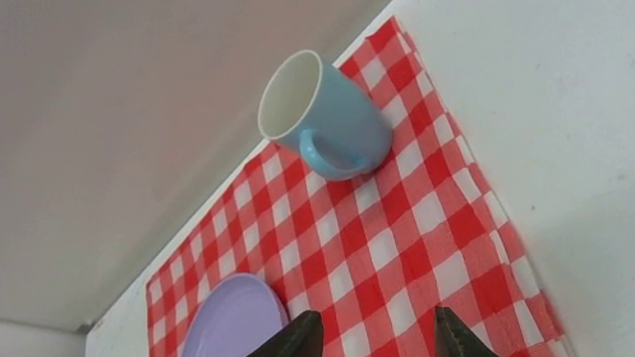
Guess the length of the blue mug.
12.2 cm.
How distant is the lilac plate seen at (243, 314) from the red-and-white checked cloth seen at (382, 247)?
20.0 cm.
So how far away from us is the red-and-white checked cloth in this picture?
43.7 cm.
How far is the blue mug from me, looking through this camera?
39.4 cm.
